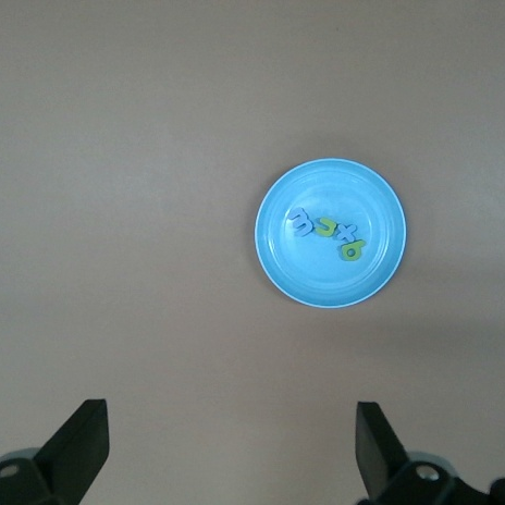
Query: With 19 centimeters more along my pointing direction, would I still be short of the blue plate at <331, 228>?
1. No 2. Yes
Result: 2
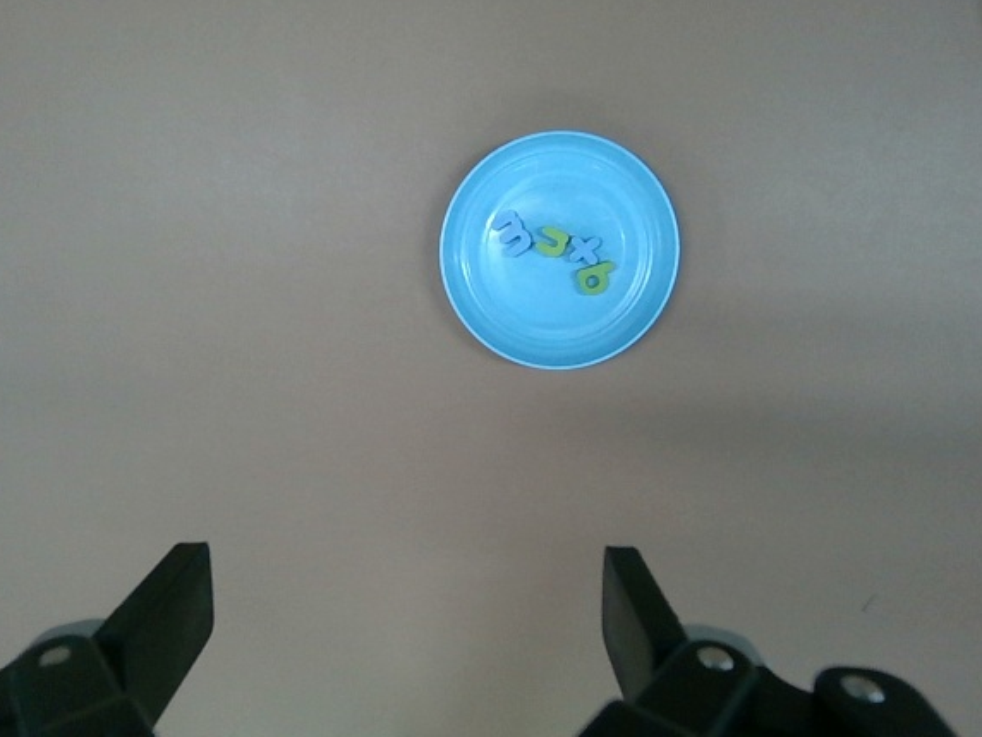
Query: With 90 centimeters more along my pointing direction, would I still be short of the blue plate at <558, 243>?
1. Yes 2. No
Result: 2
